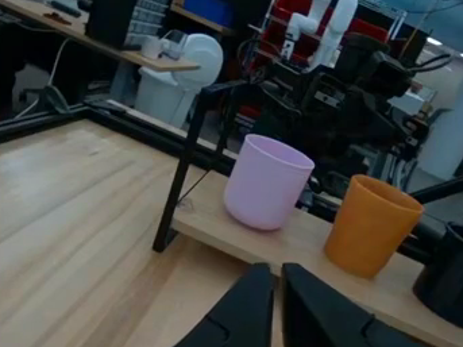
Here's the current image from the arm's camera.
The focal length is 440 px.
By how much should the gripper move forward to bring its tips level with the orange mug at (x=378, y=215)?
Answer:
14.0 inches
Does the orange mug at (x=378, y=215) sit on the left-hand side of the gripper in this picture?
Answer:
Nope
